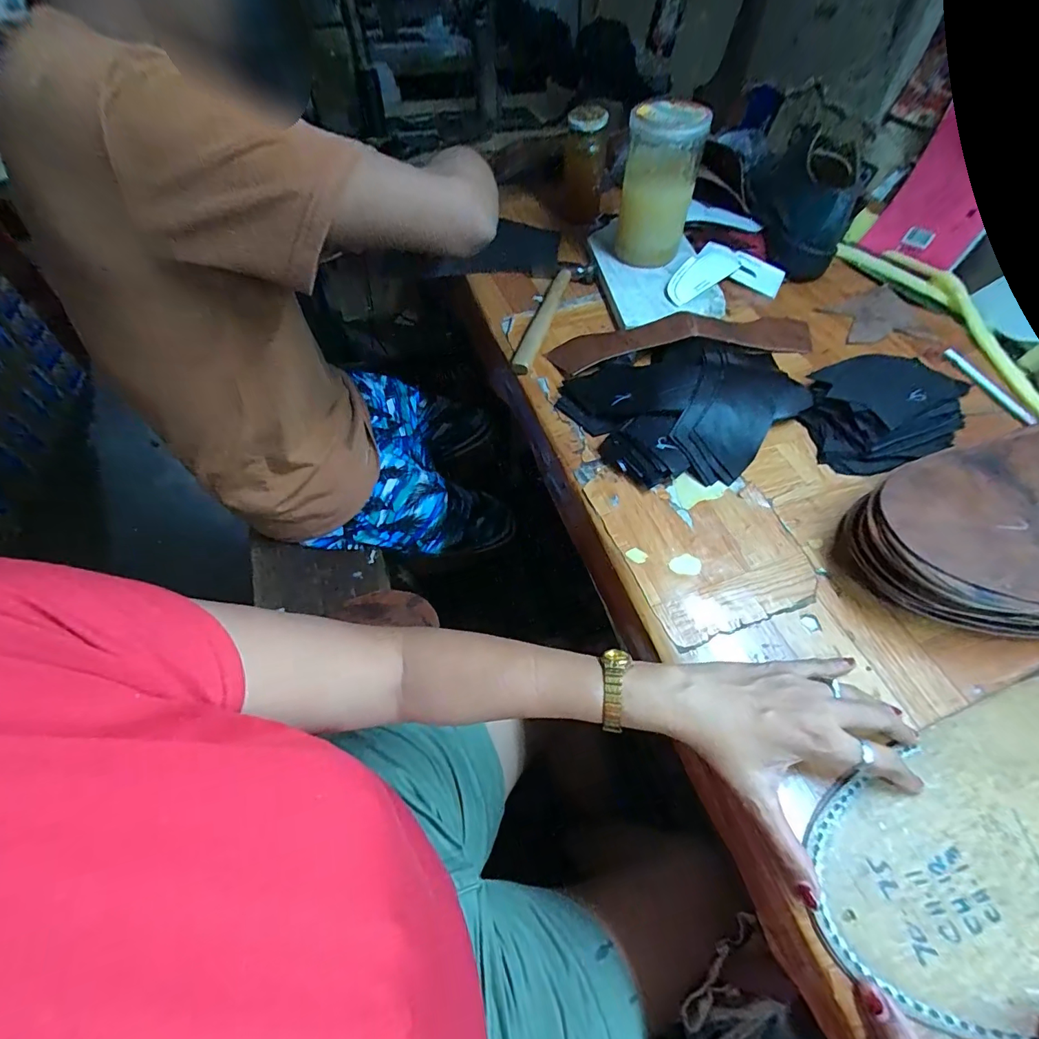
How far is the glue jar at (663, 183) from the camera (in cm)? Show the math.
Edge pixels: (675, 100), (640, 268)
Real size ≈ 23.0 cm
Size in the image = √((675 - 640)² + (268 - 100)²) = 172 px
Focal length ≈ 470 px
Distance from the camera = focal length · real size / size in the image = 470 · 23.0 / 172 = 62.8 cm
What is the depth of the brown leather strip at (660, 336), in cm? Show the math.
Edge pixels: (546, 354), (809, 327)
Real size ≈ 32.8 cm
Size in the image = √((809 - 546)² + (354 - 327)²) = 264 px
Distance from the camera = focal length · real size / size in the image = 470 · 32.8 / 264 = 58.4 cm
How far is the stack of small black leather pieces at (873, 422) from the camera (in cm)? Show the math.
Edge pixels: (797, 416), (963, 416)
Real size ≈ 17.9 cm
Size in the image = 963 - 797 = 166 px
Distance from the camera = focal length · real size / size in the image = 470 · 17.9 / 166 = 50.7 cm
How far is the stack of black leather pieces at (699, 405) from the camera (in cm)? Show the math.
Edge pixels: (555, 403), (812, 403)
Real size ≈ 28.1 cm
Size in the image = 812 - 555 = 257 px
Distance from the camera = focal length · real size / size in the image = 470 · 28.1 / 257 = 51.4 cm
